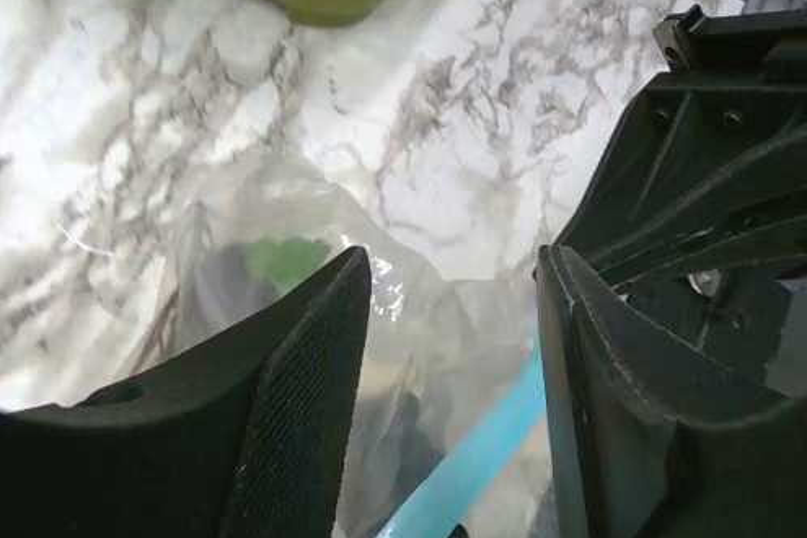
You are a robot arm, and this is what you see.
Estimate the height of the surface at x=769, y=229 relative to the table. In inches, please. Its height is 10.9 inches.
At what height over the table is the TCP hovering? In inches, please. I'd estimate 11.5 inches.
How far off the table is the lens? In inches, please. It's 16.7 inches up.
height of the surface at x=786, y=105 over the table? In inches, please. It's 11.8 inches up.
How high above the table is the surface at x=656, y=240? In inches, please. It's 10.2 inches up.
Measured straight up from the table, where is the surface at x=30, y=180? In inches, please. Its height is 0.0 inches.
